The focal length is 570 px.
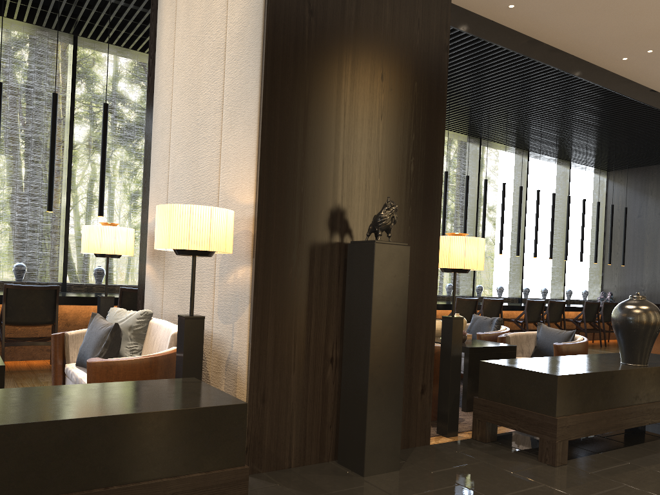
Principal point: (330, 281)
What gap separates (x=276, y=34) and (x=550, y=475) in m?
2.72

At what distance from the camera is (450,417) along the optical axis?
376 cm

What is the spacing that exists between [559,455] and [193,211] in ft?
7.90

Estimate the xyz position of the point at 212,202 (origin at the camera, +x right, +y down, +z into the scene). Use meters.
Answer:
(-0.70, -0.47, 3.42)

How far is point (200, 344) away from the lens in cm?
279

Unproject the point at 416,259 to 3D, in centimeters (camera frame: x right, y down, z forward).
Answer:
(52, -13, 345)

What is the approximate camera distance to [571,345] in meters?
4.85

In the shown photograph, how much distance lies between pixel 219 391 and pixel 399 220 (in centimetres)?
156

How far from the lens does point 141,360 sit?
2882 mm

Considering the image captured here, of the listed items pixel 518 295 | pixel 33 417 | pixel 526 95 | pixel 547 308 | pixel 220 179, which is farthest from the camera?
pixel 518 295

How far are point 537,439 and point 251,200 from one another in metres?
2.46

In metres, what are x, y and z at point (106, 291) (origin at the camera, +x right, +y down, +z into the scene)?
(-1.71, 0.07, 4.36)

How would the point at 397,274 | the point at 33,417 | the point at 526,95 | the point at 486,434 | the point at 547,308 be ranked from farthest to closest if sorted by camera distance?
the point at 547,308 → the point at 526,95 → the point at 486,434 → the point at 397,274 → the point at 33,417

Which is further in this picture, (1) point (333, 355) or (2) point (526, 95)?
(2) point (526, 95)

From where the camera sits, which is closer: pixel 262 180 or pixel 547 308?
pixel 262 180

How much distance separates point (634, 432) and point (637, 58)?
5795mm

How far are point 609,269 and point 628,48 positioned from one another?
7.49 metres

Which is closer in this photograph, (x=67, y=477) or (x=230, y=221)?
(x=67, y=477)

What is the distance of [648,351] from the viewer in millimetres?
3825

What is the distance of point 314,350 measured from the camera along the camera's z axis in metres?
3.06

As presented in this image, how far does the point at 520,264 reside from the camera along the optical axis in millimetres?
12252

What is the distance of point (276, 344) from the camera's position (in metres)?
2.93

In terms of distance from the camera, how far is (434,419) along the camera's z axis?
13.7 ft
